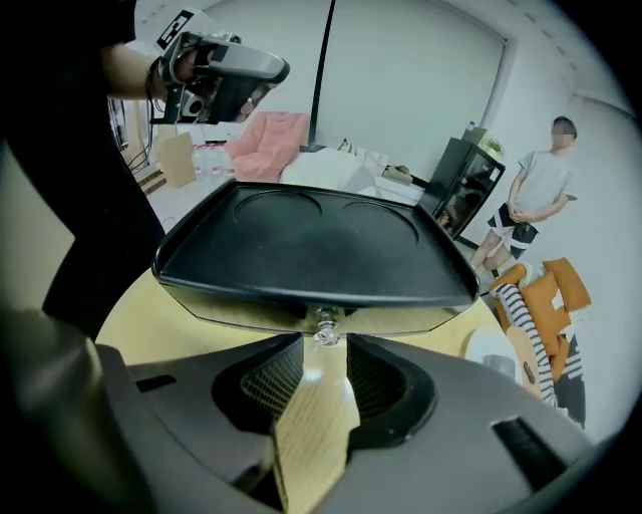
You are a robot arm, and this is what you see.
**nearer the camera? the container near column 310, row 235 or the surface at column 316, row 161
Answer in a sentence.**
The container near column 310, row 235 is nearer.

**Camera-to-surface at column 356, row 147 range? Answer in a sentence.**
The depth is 137 cm.

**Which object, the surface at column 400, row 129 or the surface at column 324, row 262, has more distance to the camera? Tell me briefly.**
The surface at column 400, row 129, by depth.

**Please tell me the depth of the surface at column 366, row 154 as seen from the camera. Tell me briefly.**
Close to 137 cm.

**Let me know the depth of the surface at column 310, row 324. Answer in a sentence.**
That's 10 cm.

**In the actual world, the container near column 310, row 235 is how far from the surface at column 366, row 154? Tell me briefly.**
171 cm

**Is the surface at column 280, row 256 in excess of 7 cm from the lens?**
yes

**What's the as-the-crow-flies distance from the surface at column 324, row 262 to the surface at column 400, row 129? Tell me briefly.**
Roughly 189 cm in a straight line.

